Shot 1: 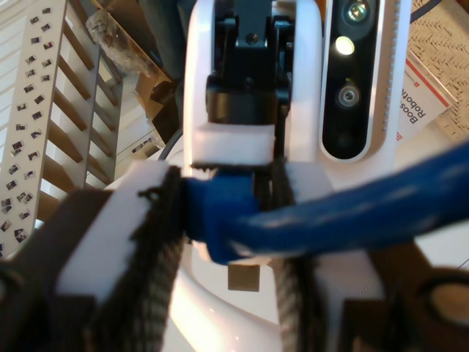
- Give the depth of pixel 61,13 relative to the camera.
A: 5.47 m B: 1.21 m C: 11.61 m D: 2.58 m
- D
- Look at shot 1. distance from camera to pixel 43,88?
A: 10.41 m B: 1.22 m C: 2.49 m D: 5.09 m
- C
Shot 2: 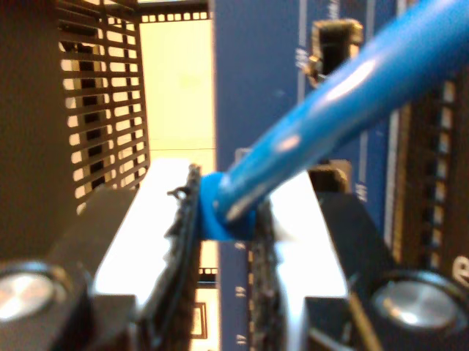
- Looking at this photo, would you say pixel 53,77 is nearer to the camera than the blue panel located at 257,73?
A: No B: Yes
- A
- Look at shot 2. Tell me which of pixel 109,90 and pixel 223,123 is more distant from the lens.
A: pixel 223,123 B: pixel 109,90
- B
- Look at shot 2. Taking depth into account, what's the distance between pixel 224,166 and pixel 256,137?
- 0.01 m.
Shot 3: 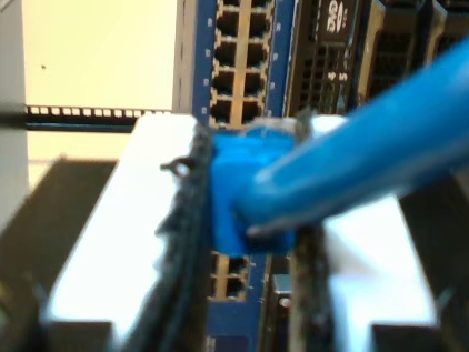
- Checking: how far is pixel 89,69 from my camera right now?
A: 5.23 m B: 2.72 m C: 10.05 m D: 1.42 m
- B
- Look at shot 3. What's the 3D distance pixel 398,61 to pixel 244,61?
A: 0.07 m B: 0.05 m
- A
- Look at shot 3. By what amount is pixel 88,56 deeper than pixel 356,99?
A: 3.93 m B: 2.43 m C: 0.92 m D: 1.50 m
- B
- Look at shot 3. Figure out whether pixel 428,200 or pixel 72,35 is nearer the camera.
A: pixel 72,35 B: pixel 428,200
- B
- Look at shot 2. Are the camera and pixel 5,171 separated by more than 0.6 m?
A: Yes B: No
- B
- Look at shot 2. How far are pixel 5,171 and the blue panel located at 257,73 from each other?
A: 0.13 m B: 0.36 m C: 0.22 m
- C
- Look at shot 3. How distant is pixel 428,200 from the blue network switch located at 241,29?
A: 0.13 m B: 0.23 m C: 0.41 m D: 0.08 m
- B
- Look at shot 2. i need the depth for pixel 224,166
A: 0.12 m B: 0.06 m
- A
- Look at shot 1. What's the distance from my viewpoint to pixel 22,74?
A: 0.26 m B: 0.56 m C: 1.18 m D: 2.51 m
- D
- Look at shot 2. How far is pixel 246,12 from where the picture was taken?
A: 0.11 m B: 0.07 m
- A
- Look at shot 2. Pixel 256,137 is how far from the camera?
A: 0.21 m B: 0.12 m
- B
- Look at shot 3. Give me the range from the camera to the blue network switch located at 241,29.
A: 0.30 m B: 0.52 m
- A
